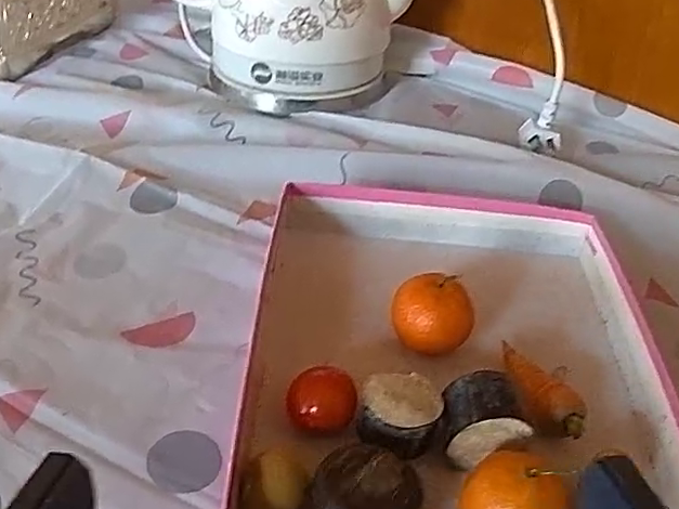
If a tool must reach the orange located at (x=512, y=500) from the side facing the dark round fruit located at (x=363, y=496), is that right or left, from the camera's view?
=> Left
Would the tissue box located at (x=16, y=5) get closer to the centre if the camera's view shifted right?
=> No
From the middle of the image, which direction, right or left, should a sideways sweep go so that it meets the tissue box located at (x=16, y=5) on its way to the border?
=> Left
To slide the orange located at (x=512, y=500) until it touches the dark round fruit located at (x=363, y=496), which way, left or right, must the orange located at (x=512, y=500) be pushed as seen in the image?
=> Left
